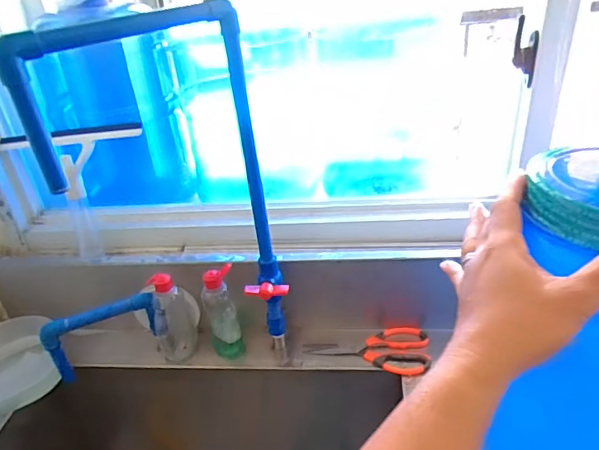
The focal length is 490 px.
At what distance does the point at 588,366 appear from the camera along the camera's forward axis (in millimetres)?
337

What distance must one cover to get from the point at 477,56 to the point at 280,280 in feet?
1.695

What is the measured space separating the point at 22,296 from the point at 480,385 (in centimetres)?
90.2

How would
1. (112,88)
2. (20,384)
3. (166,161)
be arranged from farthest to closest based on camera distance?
1. (166,161)
2. (112,88)
3. (20,384)

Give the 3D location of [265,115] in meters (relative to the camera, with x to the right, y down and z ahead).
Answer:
(-0.066, -0.213, 0.963)

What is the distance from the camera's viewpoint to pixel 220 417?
1.103m

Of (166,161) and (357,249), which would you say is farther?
(166,161)

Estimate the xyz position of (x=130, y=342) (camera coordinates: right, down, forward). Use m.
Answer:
(-0.313, 0.218, 0.896)

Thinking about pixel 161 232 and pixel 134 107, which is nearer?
pixel 161 232

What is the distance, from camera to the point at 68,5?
32.74 inches

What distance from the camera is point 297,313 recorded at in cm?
85.2

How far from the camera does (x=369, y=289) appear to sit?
0.818m

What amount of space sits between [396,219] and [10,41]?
0.616m

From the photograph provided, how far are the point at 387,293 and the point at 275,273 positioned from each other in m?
0.207

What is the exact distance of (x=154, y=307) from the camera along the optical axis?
779mm

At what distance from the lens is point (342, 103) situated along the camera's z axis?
38.08 inches

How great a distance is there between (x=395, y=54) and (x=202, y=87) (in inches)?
15.67

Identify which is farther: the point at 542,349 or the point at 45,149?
the point at 45,149

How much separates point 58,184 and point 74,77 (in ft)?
1.906

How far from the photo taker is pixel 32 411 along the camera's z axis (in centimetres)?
75.4

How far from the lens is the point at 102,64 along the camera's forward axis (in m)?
1.036

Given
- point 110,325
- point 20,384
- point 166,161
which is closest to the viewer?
point 20,384

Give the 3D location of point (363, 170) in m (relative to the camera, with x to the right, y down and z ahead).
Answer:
(0.132, -0.109, 0.998)
